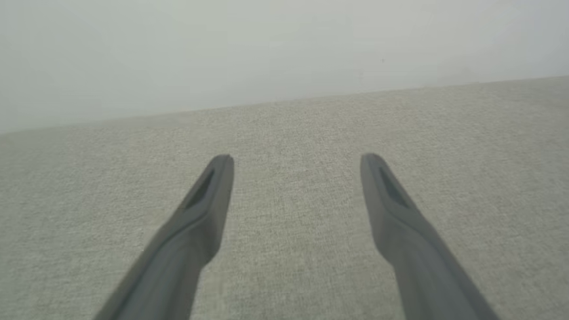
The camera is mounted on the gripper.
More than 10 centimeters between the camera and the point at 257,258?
Yes.
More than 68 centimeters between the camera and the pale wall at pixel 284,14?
No.
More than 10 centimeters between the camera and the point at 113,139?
Yes.
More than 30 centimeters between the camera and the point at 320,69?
Yes.
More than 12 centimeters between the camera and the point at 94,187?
Yes.
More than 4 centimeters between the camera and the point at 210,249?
Yes.
